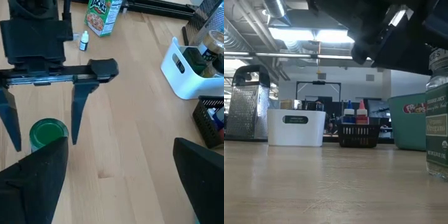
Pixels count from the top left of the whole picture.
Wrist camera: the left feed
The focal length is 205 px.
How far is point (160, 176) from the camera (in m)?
0.36
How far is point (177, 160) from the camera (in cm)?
10.3
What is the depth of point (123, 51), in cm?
54.4
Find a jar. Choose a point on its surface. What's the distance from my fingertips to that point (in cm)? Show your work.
Where the fingertips would meet: at (123, 146), depth ≈ 10.9 cm
Jar: at (48, 133), depth ≈ 23.6 cm
Ahead = object depth - fingertip depth = 23.6 - 10.9 = 12.7 cm
Right of the fingertips ≈ -7.4 cm
Down from the fingertips ≈ 0.7 cm
Distance = sqrt(ahead^2 + right^2 + down^2) = sqrt(12.7^2 + (-7.4)^2 + 0.7^2) = 14.7 cm
